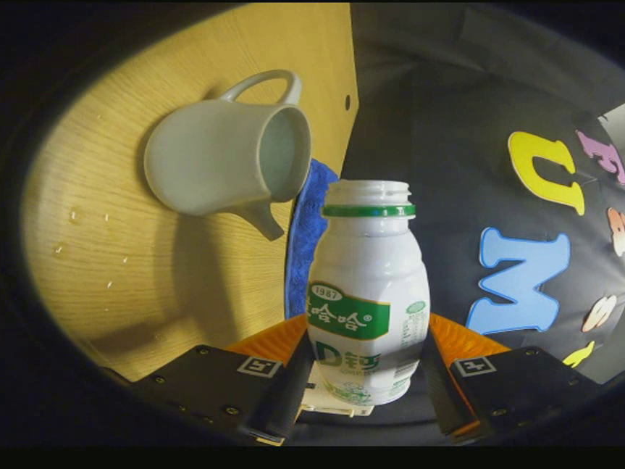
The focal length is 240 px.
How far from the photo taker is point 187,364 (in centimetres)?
7.2

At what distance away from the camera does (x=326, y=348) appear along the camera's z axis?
0.100 meters

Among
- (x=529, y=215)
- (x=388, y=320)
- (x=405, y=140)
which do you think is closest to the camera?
(x=388, y=320)

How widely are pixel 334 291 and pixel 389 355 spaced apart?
44mm

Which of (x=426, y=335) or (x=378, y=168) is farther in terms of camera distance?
(x=378, y=168)

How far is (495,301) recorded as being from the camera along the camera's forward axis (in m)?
0.418

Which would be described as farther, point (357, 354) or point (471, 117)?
point (471, 117)

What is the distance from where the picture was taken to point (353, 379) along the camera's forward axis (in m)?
0.096

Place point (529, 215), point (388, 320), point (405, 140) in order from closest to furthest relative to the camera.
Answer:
point (388, 320)
point (529, 215)
point (405, 140)

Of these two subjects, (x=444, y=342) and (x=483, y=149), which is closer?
(x=444, y=342)

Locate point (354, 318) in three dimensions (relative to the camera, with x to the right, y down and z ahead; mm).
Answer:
(16, 37, 86)

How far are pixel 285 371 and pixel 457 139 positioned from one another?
0.741 meters

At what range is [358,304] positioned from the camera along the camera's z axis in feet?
0.277

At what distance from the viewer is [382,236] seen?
3.42 inches

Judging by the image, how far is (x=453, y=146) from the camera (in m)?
0.554

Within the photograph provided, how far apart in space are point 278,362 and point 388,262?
2.44 inches

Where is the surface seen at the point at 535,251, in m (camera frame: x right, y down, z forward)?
(0.553, 0.038, 0.401)

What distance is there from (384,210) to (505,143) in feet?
2.492

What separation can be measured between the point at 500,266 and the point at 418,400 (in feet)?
1.454

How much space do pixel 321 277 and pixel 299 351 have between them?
4.3cm

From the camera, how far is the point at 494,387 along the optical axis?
45mm

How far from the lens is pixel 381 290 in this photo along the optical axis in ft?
0.273

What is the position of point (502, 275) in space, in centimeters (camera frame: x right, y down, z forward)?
(44.6, 10.6, 42.4)
